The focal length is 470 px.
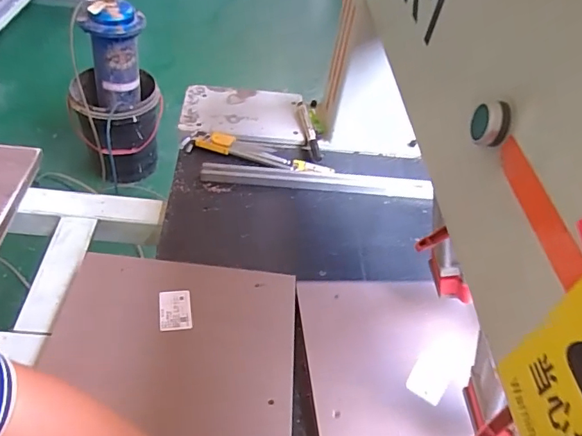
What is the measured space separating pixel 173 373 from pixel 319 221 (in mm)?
348

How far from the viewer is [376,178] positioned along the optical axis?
870 millimetres

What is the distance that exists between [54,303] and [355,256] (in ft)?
1.464

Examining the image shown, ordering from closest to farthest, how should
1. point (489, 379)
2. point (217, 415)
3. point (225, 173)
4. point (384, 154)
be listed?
point (489, 379) → point (217, 415) → point (225, 173) → point (384, 154)

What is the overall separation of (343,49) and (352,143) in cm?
17.7

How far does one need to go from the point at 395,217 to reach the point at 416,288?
16.7 cm

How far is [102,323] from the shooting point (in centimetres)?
60.9

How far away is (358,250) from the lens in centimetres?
74.4

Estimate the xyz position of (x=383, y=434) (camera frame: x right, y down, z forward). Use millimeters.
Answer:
(104, 246, 536)

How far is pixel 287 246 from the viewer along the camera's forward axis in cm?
73.8

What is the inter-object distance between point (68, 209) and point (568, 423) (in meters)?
0.747

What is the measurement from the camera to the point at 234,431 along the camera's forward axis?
1.704ft

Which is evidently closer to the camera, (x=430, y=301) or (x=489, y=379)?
(x=489, y=379)

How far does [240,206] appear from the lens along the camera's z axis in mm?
796

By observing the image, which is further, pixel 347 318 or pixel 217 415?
pixel 347 318

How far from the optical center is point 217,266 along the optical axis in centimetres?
68.1

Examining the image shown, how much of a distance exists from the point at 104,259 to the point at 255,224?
0.241m

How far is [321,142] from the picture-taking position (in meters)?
0.941

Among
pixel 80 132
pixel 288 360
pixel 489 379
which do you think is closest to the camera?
pixel 489 379

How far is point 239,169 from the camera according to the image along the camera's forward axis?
2.768ft

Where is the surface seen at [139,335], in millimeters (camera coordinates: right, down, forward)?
(-197, 152, 594)

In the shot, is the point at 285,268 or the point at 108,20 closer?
the point at 285,268

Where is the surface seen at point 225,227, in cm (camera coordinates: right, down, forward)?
(-10.7, 1.6, 75.6)
